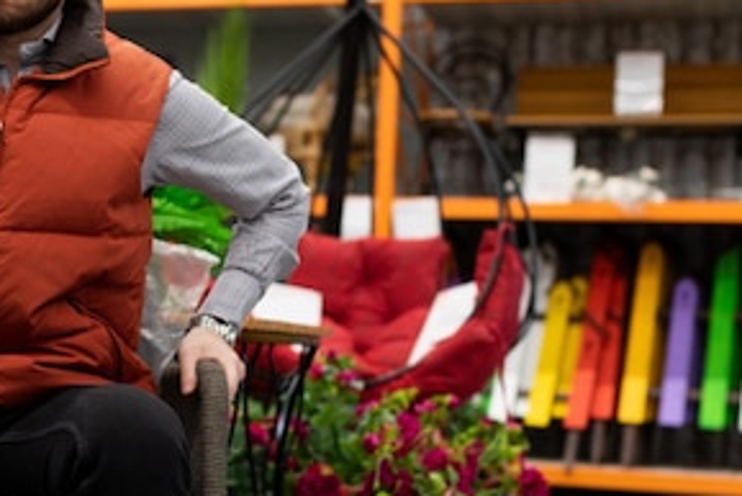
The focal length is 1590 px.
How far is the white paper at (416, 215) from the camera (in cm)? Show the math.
Opposite edges: (391, 217), (441, 217)
Physical size ~ 14.3 cm
Size in pixels = 441 - 391 = 50 px
Depth = focal length * physical size / size in pixels = 1590 * 14.3 / 50 = 454.7 cm
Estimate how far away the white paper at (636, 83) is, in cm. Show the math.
Opposite edges: (639, 50), (639, 116)
Physical size ~ 25.6 cm
Size in pixels = 116 - 50 = 66 px
Depth = focal length * physical size / size in pixels = 1590 * 25.6 / 66 = 616.7 cm
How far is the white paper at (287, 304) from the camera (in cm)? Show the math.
Opposite edges: (254, 307), (322, 315)
Physical size ~ 10.9 cm
Size in pixels = sqrt((322 - 254)**2 + (315 - 307)**2) = 68 px
Depth = focal length * physical size / size in pixels = 1590 * 10.9 / 68 = 254.9 cm
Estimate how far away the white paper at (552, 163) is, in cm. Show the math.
Opposite edges: (549, 133), (549, 202)
Physical size ~ 27.0 cm
Size in pixels = 202 - 133 = 69 px
Depth = focal length * physical size / size in pixels = 1590 * 27.0 / 69 = 622.2 cm
